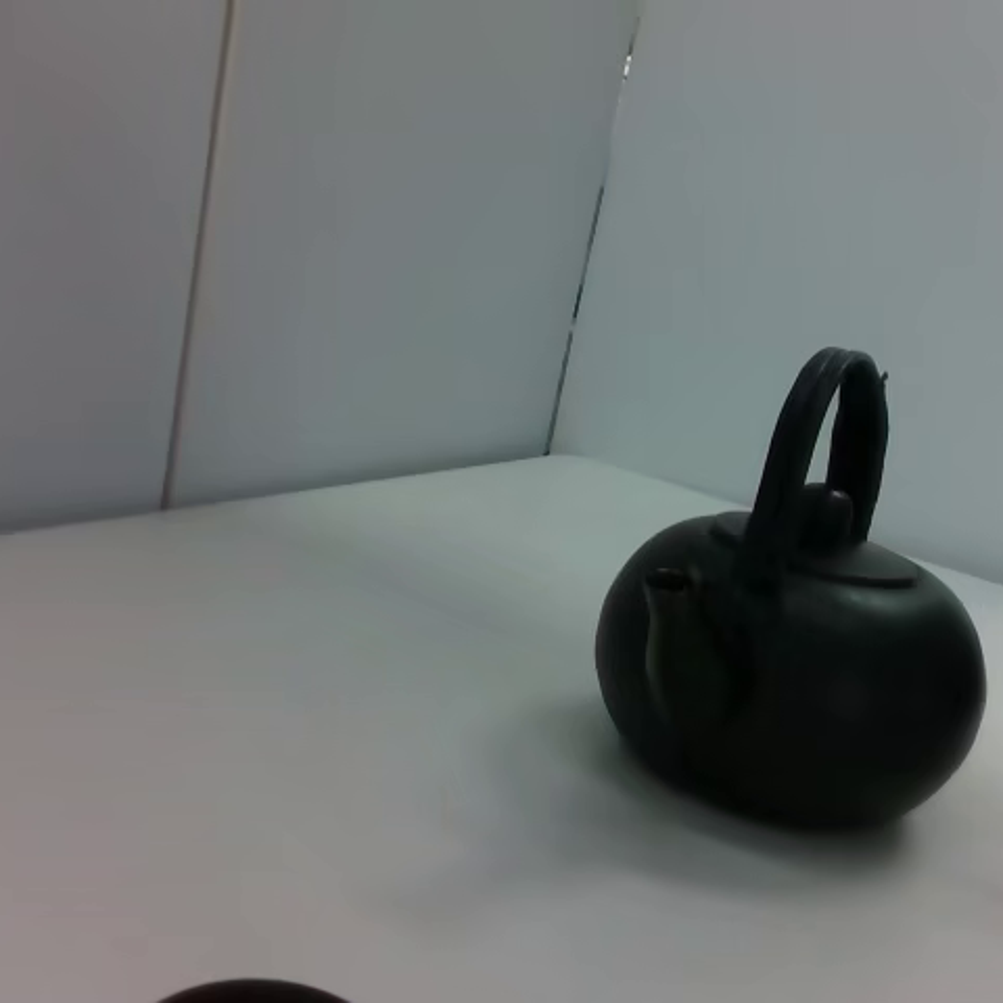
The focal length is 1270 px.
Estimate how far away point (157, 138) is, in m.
0.58
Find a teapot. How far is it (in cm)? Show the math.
Position in the image: (792, 673)
Edges: (708, 516), (966, 751)
Apparent span = sqrt((966 - 708)**2 + (751 - 516)**2) = 349 px
True span ~ 11.4 cm
Depth = focal length * true span / apparent span = 1270 * 11.4 / 349 = 41.5 cm
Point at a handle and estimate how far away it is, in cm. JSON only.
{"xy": [834, 370], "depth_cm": 42.4}
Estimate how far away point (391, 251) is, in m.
0.76
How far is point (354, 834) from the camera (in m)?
0.37
